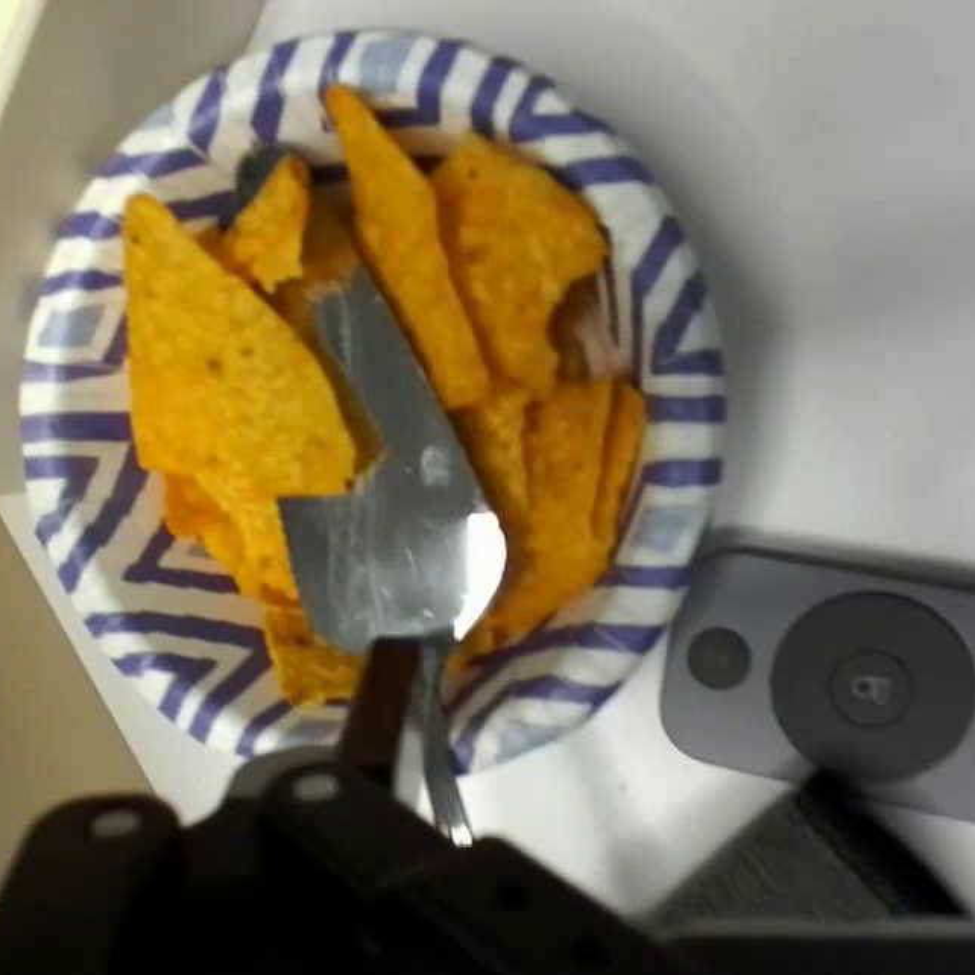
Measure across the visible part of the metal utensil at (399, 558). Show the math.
Actual span: about 4.2 cm
Edges: (303, 605), (492, 514)
Span in the image = sqrt((492 - 303)^2 + (605 - 514)^2) = 210 px
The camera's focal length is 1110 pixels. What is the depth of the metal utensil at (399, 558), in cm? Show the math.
Depth = focal length * actual span / span in the image = 1110 * 4.2 / 210 = 22.2 cm
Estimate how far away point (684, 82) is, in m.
0.227
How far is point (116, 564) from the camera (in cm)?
23.7
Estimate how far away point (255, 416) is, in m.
0.220
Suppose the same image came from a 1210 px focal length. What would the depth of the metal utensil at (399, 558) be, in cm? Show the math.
Depth = focal length * actual span / span in the image = 1210 * 4.2 / 210 = 24.2 cm
